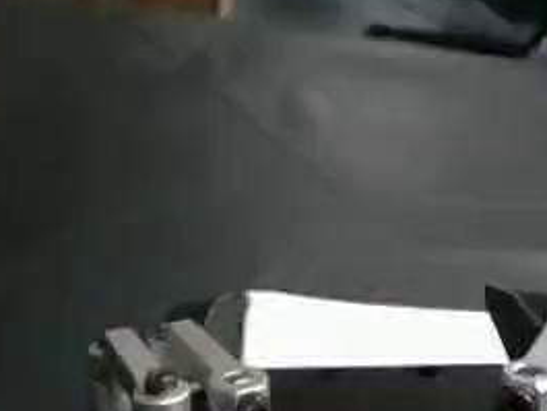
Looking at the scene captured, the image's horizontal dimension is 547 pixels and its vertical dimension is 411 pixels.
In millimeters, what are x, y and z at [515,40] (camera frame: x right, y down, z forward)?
(830, -564, 2230)

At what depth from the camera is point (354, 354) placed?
267mm

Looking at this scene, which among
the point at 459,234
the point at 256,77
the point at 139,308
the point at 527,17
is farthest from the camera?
the point at 527,17

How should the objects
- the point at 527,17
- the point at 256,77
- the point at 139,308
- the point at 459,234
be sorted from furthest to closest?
the point at 527,17
the point at 256,77
the point at 459,234
the point at 139,308

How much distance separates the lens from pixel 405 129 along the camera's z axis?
1.235ft

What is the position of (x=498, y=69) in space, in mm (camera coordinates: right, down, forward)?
(150, -90, 436)

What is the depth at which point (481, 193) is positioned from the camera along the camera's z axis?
1.138 ft

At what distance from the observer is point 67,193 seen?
0.313m

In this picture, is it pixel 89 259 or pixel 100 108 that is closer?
pixel 89 259

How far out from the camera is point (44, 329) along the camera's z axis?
0.264 meters

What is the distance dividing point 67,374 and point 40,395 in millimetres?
11

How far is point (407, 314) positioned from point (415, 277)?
0.081 feet

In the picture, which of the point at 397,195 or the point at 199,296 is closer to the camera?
the point at 199,296

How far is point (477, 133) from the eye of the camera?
38.3 cm

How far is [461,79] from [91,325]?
27.1 cm

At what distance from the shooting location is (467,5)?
238.2cm

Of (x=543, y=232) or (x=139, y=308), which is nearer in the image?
(x=139, y=308)

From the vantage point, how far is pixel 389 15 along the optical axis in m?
2.263

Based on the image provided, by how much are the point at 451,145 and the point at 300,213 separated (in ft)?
0.349

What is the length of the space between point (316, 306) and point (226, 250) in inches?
1.91

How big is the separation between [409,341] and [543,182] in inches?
5.58

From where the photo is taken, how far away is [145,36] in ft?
1.348

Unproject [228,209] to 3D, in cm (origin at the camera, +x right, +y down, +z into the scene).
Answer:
(-2.0, 0.1, 31.8)
